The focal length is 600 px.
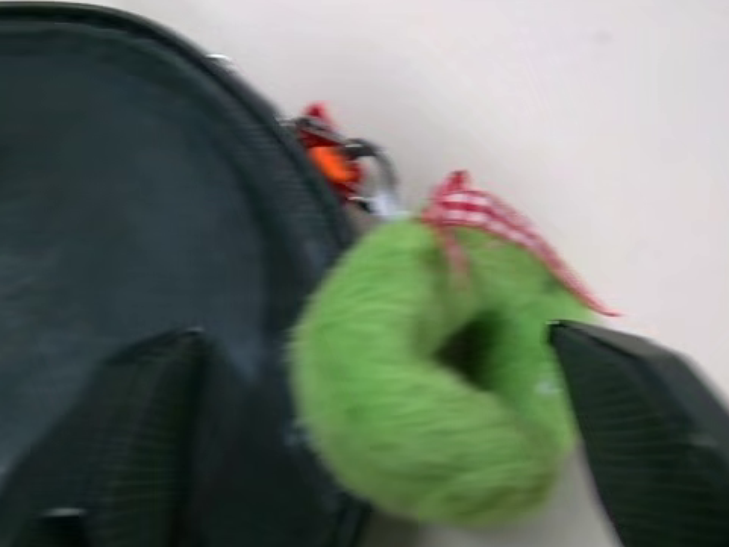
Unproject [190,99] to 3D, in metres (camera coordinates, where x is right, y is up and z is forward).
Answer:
(-0.035, 0.035, 0.120)

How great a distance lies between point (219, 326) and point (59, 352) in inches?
1.08

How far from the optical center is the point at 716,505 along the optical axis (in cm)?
6.7

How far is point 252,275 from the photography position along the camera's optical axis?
10.7cm

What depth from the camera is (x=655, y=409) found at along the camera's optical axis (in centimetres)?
7.6

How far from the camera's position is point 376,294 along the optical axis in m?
0.09

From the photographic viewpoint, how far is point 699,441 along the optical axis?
7.0cm

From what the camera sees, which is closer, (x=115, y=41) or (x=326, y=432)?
(x=326, y=432)

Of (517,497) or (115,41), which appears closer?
(517,497)

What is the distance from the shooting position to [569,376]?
93 mm

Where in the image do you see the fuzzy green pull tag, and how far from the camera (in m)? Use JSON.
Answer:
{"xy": [435, 370], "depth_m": 0.091}

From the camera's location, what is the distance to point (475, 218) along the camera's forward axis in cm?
11.9

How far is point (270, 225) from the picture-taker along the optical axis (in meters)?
0.11

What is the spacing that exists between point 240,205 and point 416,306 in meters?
0.04

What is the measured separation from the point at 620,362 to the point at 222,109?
3.36 inches

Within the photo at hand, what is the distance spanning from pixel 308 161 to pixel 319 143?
0.02 metres

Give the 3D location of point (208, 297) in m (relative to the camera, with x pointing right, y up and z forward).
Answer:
(-0.028, -0.004, 0.105)

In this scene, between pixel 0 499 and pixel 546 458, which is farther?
pixel 546 458
